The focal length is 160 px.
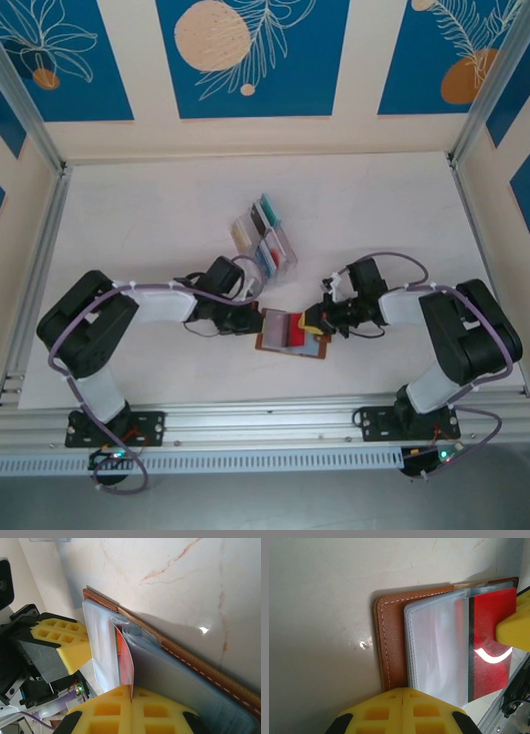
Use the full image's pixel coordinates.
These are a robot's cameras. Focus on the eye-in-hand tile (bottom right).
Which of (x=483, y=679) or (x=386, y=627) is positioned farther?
(x=483, y=679)

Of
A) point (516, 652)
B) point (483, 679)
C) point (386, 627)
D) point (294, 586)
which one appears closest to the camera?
point (294, 586)

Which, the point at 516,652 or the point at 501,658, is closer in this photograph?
the point at 501,658

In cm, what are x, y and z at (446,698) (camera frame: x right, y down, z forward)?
(3.3, 4.3, 11.0)

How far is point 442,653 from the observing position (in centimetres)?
9.7

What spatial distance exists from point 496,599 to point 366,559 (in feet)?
0.320

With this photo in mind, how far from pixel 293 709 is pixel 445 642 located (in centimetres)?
8.0

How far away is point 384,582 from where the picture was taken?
0.071 meters

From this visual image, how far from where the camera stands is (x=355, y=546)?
59mm

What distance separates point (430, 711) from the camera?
72 mm

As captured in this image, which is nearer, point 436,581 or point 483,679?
point 436,581

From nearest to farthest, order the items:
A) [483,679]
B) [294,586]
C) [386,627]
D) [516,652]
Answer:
[294,586] → [386,627] → [483,679] → [516,652]

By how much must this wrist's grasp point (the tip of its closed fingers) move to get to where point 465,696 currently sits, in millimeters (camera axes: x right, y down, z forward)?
(50, 13, 31)

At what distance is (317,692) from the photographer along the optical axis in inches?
2.53

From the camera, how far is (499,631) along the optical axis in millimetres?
121

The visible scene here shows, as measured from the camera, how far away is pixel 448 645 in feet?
0.324

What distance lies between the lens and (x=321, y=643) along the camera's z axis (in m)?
0.061

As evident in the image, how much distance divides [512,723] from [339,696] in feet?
1.598

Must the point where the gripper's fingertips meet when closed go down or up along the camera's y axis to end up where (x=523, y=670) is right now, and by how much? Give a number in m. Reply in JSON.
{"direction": "down", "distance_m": 0.033}

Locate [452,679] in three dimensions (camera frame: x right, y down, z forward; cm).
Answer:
(3.6, 3.0, 10.9)

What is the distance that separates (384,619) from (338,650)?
0.94 inches

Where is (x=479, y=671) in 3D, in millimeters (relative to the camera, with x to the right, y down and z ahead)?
(64, 28, 127)

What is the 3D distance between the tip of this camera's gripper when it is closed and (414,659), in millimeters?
25

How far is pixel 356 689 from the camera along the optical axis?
7.6cm

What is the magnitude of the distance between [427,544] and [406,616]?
0.130ft

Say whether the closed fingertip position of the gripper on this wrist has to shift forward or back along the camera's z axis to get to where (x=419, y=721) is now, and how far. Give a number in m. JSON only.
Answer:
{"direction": "back", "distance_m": 0.035}

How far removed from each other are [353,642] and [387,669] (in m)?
0.023
